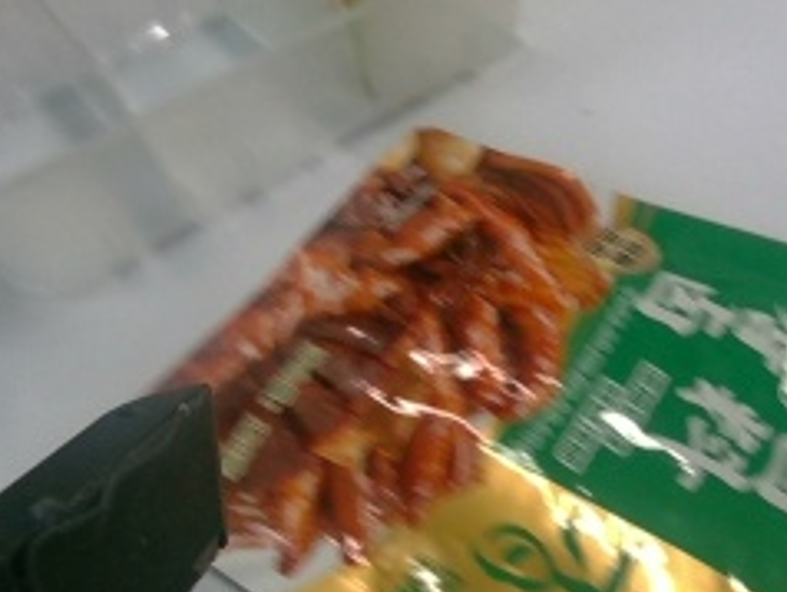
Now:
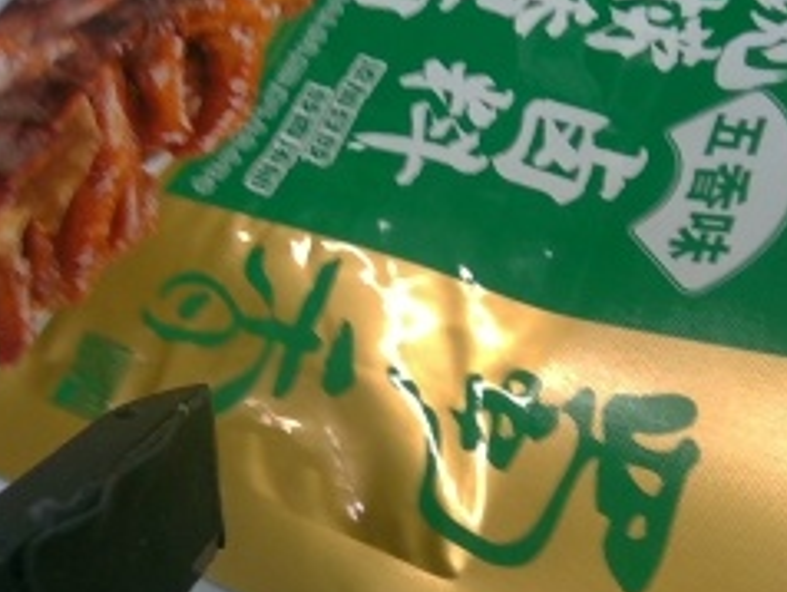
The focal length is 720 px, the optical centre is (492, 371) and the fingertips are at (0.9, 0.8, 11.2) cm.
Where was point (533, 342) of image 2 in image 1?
out of view
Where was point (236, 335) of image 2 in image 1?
[553, 588]
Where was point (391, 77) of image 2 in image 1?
[671, 388]
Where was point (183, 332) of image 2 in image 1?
[508, 575]
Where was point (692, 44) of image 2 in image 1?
out of view
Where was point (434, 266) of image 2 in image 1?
[710, 563]
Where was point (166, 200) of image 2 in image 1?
[491, 455]
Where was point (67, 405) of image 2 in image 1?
out of view
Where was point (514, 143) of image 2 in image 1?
[771, 470]
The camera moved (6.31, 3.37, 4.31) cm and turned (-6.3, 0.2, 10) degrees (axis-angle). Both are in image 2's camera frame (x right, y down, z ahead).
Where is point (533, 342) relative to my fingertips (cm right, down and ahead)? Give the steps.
Same point in image 1: out of view, so can't triangulate
Depth by eye ≈ 11.3 cm
Right of the camera = (x - centre x) × depth / focal length = (533 - 492) × 11.3 / 720 = 0.6 cm
Down from the camera = (y - centre y) × depth / focal length = (342 - 371) × 11.3 / 720 = -0.5 cm
Offset = (right, down, depth) - fingertips = (0.6, -0.5, 11.3) - (0.9, 0.8, 11.2) = (-0.3, -1.3, 0.1) cm
Between the fingers? maybe
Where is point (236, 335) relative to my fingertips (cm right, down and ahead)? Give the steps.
Same point in image 1: (553, 588)
Lens distortion: small
Without the rotation = (553, 588) rotated by (6.3, -0.2, -10) degrees = (578, 491)
Disparity in x = 578 - 236 = 342 px
Pixels from centre = 578 - 492 = 86 px
Depth = (focal length × move right - pixels from centre × move ahead) / disparity = (720 × 6.31 - 86 × 4.31) / 342 = (4543.2 - 370.66) / 342 = 4172.54 / 342 = 12.2 cm
Right of the camera = (x - centre x) × depth / focal length = (236 - 492) × 12.2 / 720 = -4.3 cm
Down from the camera = (y - centre y) × depth / focal length = (335 - 371) × 12.2 / 720 = -0.6 cm
Offset = (right, down, depth) - fingertips = (-4.3, -0.6, 12.2) - (0.9, 0.8, 11.2) = (-5.2, -1.4, 1.0) cm
Between the fingers? no
